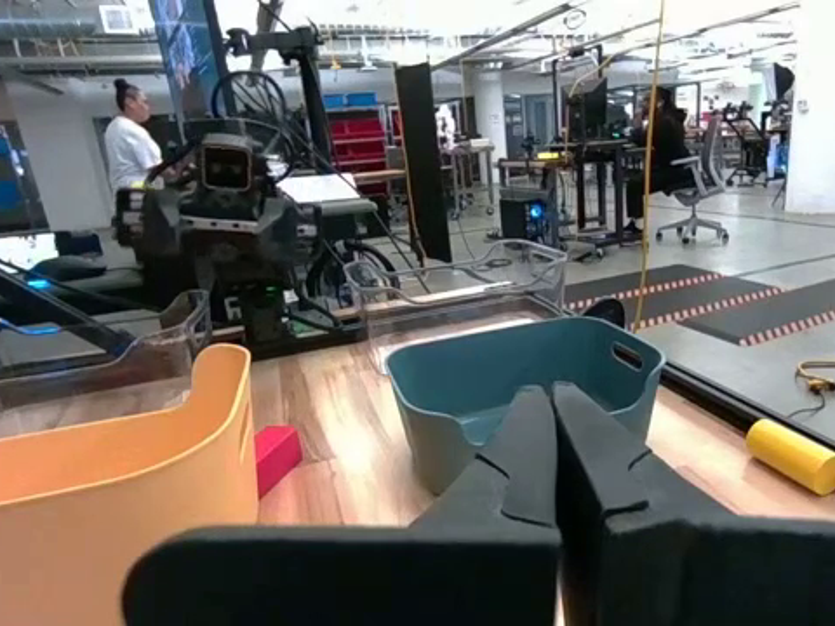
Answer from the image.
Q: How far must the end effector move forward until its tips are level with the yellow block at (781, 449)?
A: 24.3 centimeters
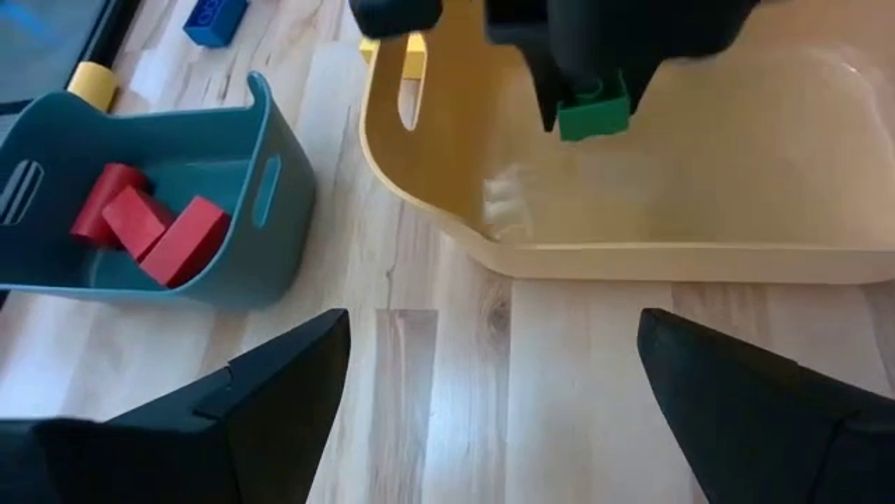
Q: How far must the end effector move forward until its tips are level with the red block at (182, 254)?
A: 17.8 centimeters
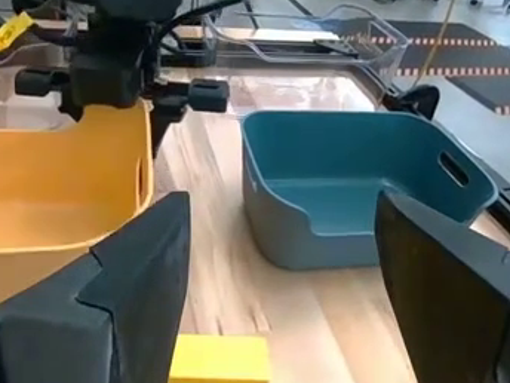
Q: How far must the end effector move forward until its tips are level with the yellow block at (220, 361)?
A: 12.8 centimeters
